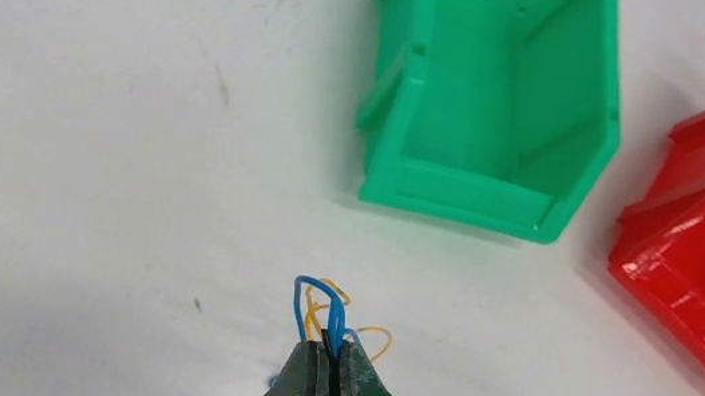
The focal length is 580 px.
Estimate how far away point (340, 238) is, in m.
0.323
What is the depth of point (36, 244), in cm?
27.2
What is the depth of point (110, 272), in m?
0.280
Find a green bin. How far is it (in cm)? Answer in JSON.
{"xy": [490, 106], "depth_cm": 37.0}
